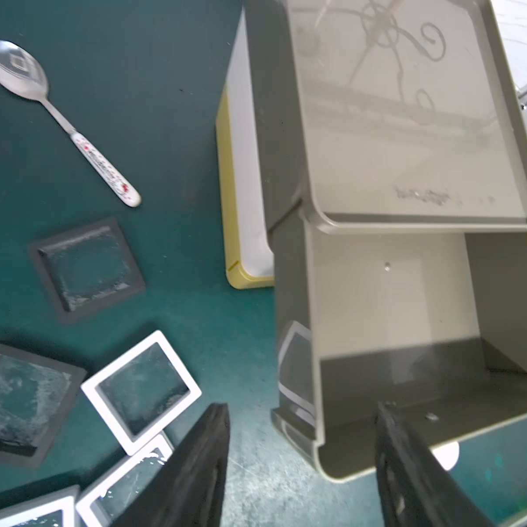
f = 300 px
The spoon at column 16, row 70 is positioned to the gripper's left.
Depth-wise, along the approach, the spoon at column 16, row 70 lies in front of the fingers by 24.5 cm.
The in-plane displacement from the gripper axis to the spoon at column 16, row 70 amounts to 25.9 cm to the left and 10.8 cm up.
